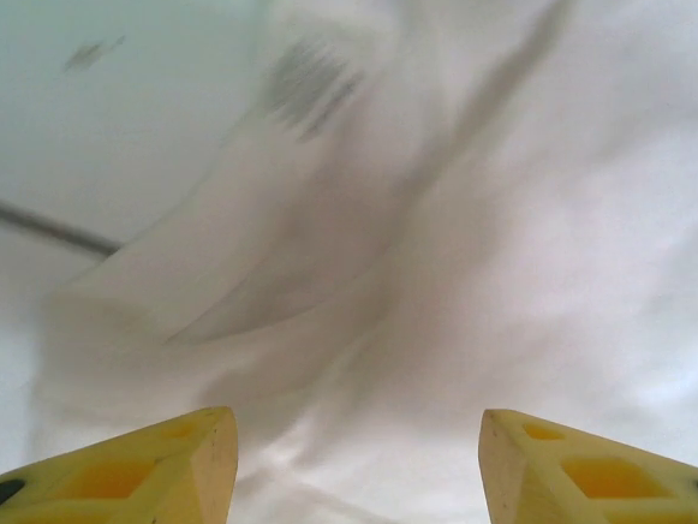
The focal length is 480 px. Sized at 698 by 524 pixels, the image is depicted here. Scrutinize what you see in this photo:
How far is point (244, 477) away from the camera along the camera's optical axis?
138 millimetres

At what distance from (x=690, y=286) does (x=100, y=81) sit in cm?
19.0

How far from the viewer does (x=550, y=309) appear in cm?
14.5

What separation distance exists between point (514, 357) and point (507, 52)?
0.307ft

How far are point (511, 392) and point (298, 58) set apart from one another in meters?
0.12

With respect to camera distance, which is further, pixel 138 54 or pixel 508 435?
pixel 138 54

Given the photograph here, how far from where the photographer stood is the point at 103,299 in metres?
0.14

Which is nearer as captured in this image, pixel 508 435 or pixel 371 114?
pixel 508 435

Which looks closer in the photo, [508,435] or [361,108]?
[508,435]

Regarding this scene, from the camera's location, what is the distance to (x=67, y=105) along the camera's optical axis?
13.5cm

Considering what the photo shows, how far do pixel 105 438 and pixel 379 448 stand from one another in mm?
79

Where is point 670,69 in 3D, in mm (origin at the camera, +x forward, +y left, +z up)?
(148, -102, 61)

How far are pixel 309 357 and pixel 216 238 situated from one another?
0.04 meters

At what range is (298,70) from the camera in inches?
5.50

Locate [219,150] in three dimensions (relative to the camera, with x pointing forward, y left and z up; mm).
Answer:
(138, 38, 32)

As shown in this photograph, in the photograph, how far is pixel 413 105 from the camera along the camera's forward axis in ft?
0.47

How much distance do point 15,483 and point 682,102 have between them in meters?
0.19

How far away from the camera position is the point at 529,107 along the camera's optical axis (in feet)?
0.47

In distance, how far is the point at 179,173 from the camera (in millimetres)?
137

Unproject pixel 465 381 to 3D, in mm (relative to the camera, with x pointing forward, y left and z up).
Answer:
(143, -35, -36)

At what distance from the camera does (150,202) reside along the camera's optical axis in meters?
0.14
